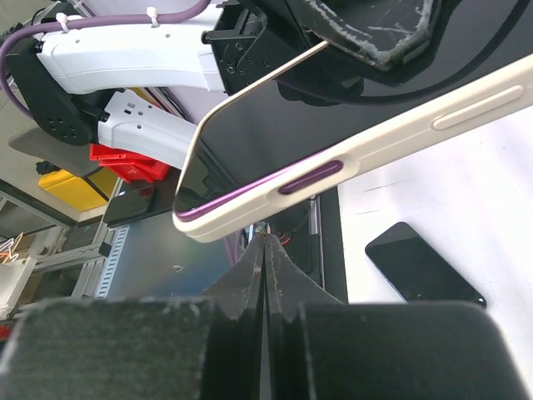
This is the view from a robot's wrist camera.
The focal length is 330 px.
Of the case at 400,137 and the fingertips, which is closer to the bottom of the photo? The fingertips.
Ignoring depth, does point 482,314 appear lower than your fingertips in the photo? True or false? True.
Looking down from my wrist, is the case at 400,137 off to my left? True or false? False.
